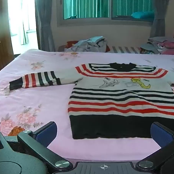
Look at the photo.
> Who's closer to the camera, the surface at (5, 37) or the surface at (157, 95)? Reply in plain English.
It looks like the surface at (157, 95) is nearer.
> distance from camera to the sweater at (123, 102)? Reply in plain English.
The sweater at (123, 102) sits about 0.51 m away.
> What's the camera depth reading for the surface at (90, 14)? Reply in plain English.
2.27 m.
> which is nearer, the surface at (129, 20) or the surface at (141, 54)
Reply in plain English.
The nearer one is the surface at (141, 54).
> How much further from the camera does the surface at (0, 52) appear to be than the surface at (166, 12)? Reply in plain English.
0.38 m more distance.
